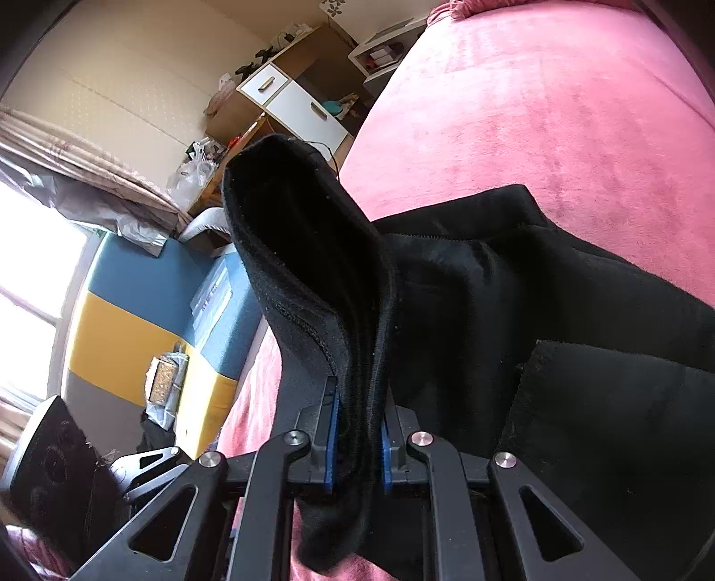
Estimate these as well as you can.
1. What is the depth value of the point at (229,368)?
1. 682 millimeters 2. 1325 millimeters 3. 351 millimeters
1.
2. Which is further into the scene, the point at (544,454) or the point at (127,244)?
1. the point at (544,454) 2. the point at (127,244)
2.
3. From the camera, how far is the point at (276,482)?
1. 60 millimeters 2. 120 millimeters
1.
